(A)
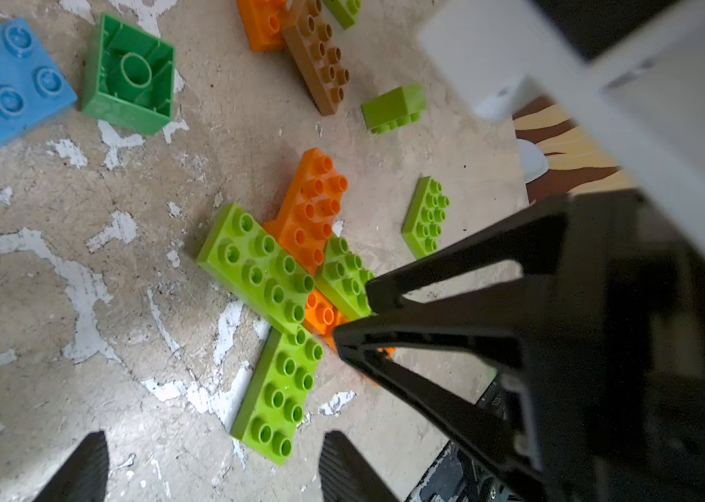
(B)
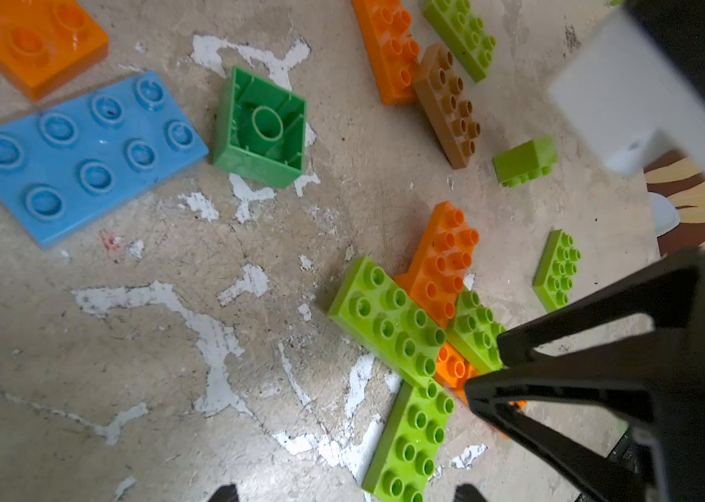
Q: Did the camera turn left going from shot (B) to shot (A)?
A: no
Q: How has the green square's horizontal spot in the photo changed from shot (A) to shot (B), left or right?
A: right
